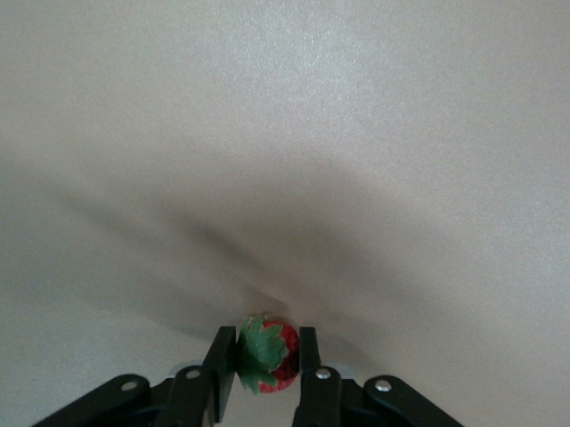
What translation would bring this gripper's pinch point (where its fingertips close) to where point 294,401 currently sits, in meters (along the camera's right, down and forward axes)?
(0.014, 0.032, 0.011)

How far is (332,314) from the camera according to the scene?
0.542ft

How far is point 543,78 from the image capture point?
5.53 inches

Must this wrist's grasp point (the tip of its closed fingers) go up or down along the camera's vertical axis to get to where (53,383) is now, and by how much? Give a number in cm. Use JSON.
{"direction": "down", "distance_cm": 2.3}

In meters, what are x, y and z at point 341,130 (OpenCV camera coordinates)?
(0.023, -0.037, 0.146)

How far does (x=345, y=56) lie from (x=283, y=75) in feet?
0.085

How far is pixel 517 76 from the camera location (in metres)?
0.141

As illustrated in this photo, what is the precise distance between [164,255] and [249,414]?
0.095m

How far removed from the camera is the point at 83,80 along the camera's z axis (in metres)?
0.143

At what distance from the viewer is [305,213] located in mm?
155

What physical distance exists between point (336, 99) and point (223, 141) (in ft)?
0.166

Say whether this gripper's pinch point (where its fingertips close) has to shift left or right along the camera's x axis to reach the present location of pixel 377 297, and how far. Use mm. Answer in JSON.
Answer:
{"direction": "right", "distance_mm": 53}

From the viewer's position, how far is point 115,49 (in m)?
0.140

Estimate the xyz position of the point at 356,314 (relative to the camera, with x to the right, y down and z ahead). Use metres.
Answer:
(0.033, 0.047, 0.165)

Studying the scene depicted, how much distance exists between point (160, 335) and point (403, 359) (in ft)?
0.395

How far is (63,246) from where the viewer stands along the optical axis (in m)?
0.159

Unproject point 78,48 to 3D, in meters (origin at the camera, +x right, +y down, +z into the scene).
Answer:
(-0.086, -0.069, 0.140)

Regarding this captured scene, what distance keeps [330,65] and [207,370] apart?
0.127m

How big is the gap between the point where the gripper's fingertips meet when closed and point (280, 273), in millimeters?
37

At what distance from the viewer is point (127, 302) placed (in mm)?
165

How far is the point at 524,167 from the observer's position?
0.149m

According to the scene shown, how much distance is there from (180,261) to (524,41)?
173mm

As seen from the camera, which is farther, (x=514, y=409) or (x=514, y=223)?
(x=514, y=409)

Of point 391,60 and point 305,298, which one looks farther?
point 305,298
